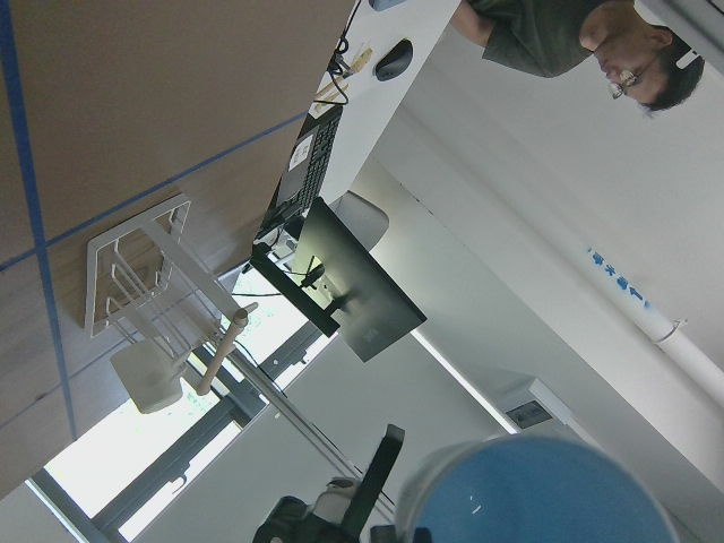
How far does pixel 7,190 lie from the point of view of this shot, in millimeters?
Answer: 412 mm
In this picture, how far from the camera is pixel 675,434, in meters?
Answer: 2.290 m
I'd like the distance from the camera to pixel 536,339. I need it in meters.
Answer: 2.416 m
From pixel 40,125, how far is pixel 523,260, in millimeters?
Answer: 2260 mm
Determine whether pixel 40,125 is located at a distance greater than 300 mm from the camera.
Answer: yes
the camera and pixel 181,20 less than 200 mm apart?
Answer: no
